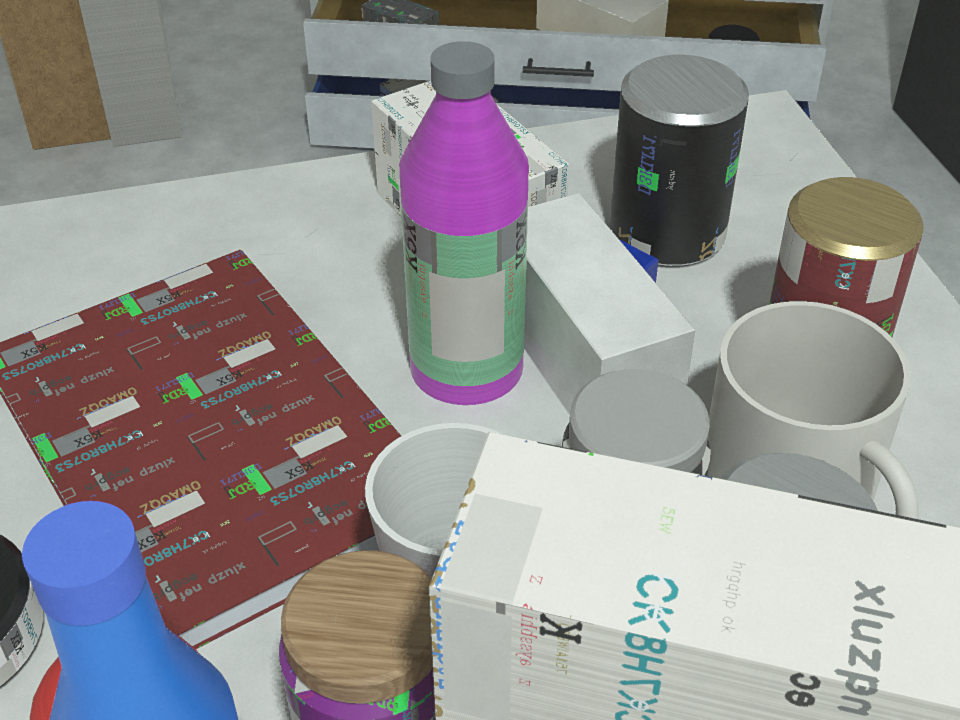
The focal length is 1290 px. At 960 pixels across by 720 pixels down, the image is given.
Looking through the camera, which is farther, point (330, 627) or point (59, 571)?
point (330, 627)

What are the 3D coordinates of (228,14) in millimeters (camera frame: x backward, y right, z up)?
(-2546, -496, 682)

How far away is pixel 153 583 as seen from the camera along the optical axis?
606 millimetres

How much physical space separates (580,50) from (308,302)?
138.1 centimetres

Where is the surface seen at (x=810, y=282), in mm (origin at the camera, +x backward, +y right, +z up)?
(-641, 164, 39)

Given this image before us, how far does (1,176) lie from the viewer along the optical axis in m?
2.15

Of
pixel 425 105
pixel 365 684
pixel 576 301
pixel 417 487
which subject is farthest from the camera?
pixel 425 105

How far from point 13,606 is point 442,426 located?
0.686 feet

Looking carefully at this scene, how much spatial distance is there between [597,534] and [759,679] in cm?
5.9

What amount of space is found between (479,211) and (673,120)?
0.16 metres

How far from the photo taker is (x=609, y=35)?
6.686 feet

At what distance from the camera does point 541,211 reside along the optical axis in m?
0.73

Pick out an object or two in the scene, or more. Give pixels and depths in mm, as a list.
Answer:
- mug (812, 386): 669 mm
- jar (359, 640): 464 mm

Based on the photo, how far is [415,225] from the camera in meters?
0.64

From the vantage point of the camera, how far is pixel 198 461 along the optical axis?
0.66 m

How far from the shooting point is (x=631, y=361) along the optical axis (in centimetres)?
65.4

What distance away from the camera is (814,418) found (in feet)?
2.24

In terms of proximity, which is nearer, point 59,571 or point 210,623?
point 59,571
